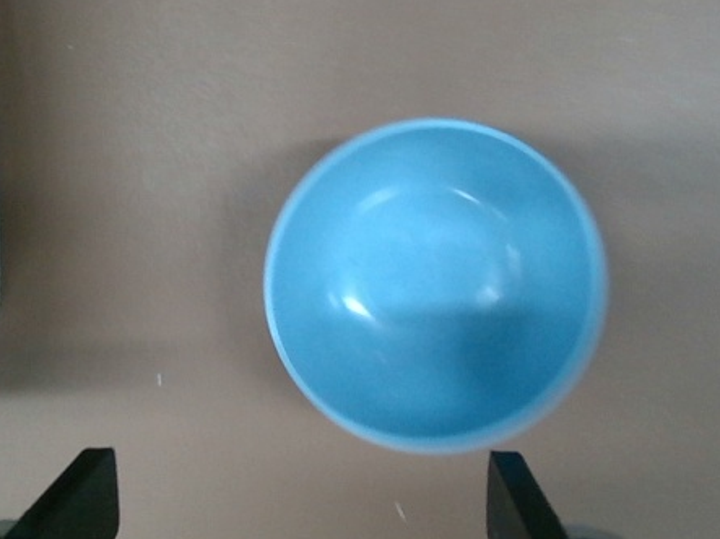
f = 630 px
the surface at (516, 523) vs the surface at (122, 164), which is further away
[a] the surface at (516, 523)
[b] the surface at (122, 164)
[b] the surface at (122, 164)
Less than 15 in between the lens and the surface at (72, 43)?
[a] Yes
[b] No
[a] Yes
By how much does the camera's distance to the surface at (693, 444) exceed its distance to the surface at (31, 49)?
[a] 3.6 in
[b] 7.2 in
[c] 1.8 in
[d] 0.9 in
[c] 1.8 in
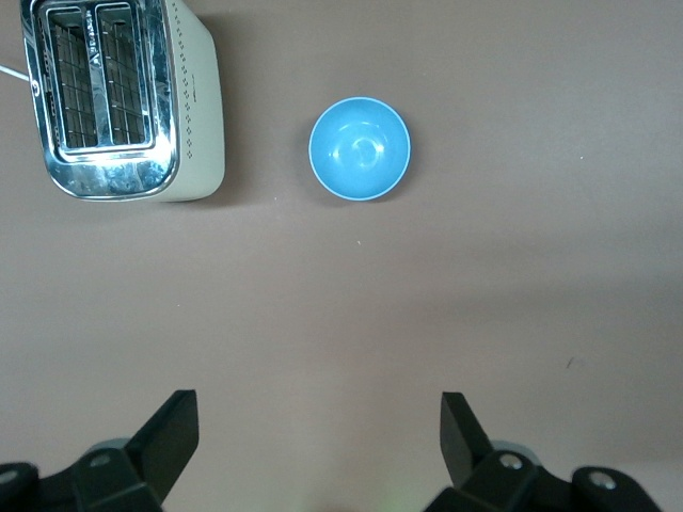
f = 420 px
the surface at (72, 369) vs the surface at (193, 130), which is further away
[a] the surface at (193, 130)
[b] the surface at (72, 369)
[b] the surface at (72, 369)
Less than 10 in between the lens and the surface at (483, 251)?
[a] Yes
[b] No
[b] No
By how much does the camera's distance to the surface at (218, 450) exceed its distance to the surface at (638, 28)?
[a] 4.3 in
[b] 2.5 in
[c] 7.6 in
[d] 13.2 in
[a] 4.3 in
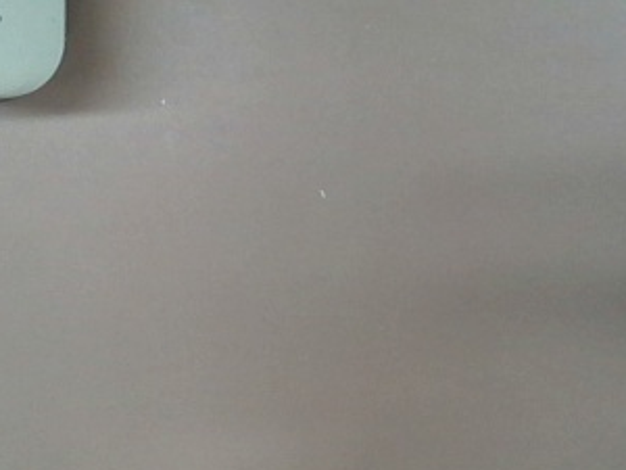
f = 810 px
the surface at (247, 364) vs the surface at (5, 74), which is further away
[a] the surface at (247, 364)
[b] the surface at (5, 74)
[a] the surface at (247, 364)
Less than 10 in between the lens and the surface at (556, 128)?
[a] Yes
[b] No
[b] No
